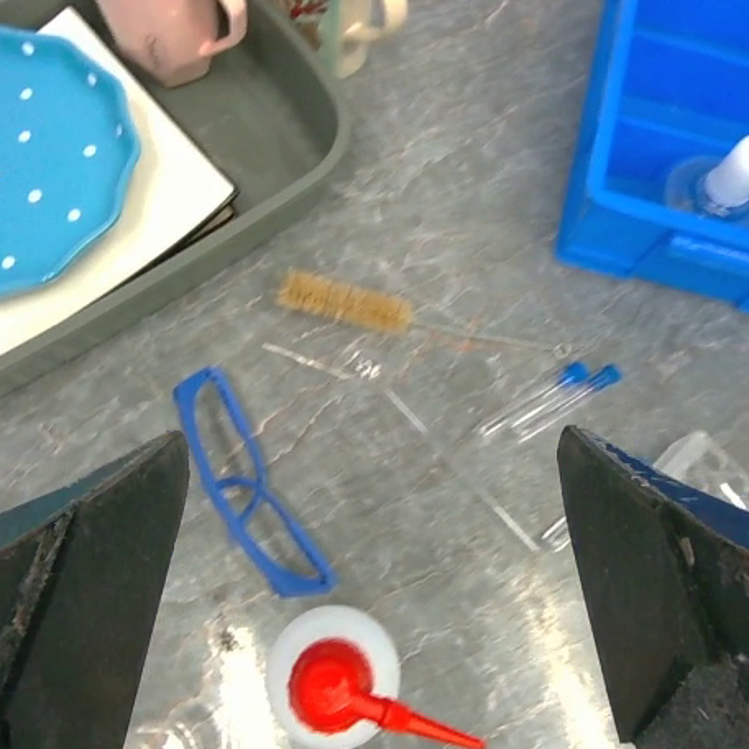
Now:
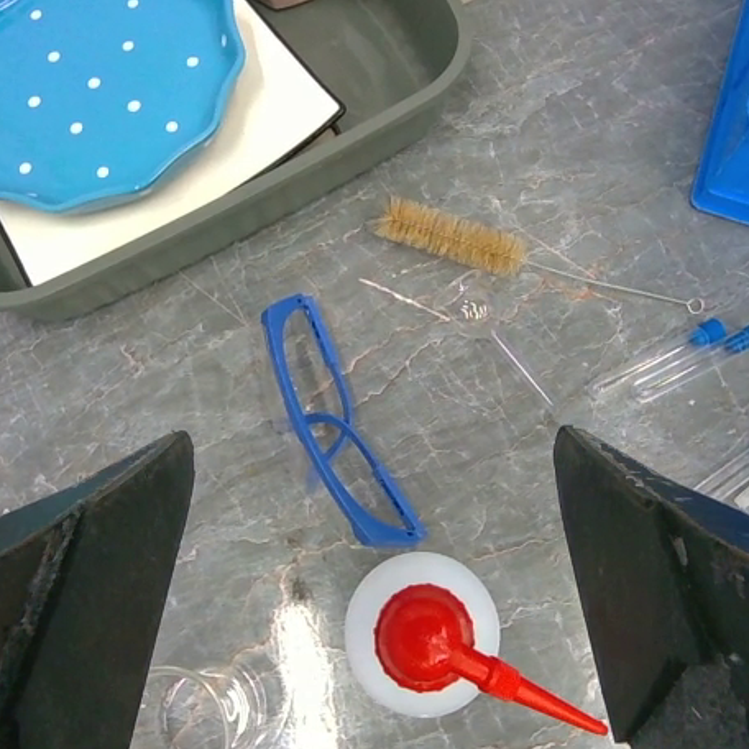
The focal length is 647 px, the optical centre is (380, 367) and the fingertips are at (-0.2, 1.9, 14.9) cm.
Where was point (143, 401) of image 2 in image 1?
[64, 477]
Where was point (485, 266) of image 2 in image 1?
[377, 327]
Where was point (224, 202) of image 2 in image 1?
[132, 289]
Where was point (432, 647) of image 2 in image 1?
[336, 696]
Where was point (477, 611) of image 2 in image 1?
[375, 656]
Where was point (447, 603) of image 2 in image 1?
[347, 654]
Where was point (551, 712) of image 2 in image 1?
[436, 736]
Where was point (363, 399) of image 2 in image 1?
[274, 459]
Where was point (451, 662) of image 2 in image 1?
[353, 707]
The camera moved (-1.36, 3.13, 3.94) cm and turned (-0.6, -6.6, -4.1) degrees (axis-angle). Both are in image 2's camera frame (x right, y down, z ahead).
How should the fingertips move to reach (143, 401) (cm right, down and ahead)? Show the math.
Match in image 1: (64, 477)
Lens distortion: small
With the camera's turn undone = (64, 477) rotated by (0.6, 6.6, 4.1) degrees = (146, 446)
Parallax in y = 446 - 401 = 45 px
Pixels from centre = 446 - 367 = 79 px
Depth = (focal length * move down - pixels from centre * move ahead) / parallax = (647 * 3.13 - 79 * 3.94) / 45 = (2025.11 - 311.26) / 45 = 1713.85 / 45 = 38.1 cm
Right of the camera = (x - centre x) * depth / focal length = (143 - 380) * 38.1 / 647 = -14.0 cm
Down from the camera = (y - centre y) * depth / focal length = (401 - 367) * 38.1 / 647 = 2.0 cm
From the fingertips = (right, down, depth) - fingertips = (-14.0, 2.0, 38.1) - (-0.2, 1.9, 14.9) = (-13.8, 0.1, 23.2) cm
Between the fingers? no
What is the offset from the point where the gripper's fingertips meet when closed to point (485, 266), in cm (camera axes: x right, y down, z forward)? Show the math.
Match in image 1: (377, 327)
Lens distortion: small
With the camera's turn undone = (377, 327) rotated by (0.6, 6.6, 4.1) degrees = (455, 322)
Parallax in y = 322 - 266 = 56 px
Pixels from centre = 322 - 367 = -45 px
Depth = (focal length * move down - pixels from centre * move ahead) / parallax = (647 * 3.13 - (-45) * 3.94) / 56 = (2025.11 - (-177.3)) / 56 = 2202.41 / 56 = 39.3 cm
Right of the camera = (x - centre x) * depth / focal length = (485 - 380) * 39.3 / 647 = 6.4 cm
Down from the camera = (y - centre y) * depth / focal length = (266 - 367) * 39.3 / 647 = -6.1 cm
From the fingertips = (right, down, depth) - fingertips = (6.4, -6.1, 39.3) - (-0.2, 1.9, 14.9) = (6.6, -8.0, 24.4) cm
Between the fingers? no
